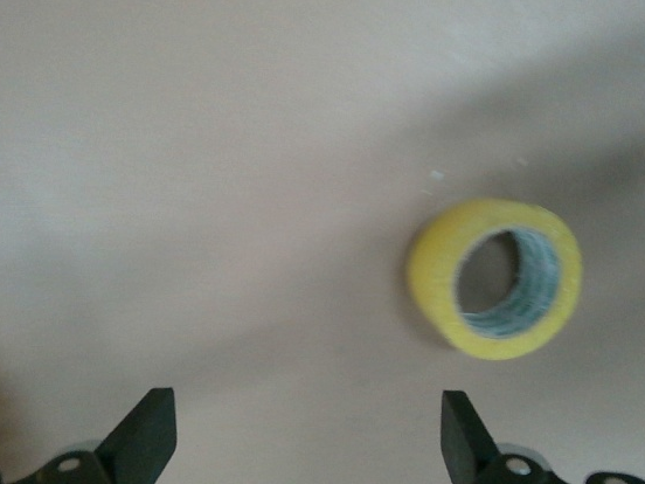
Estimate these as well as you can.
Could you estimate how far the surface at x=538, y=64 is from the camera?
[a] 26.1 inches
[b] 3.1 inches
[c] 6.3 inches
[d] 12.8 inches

[d] 12.8 inches

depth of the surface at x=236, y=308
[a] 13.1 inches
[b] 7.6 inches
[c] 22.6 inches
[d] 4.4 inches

[a] 13.1 inches

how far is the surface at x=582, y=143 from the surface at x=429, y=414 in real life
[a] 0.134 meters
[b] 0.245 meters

[b] 0.245 meters

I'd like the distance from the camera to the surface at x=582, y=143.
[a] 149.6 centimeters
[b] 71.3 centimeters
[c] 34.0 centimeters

[c] 34.0 centimeters

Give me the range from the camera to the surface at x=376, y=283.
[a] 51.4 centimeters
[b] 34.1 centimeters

[b] 34.1 centimeters

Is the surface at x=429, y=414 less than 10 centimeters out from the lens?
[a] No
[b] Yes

[a] No

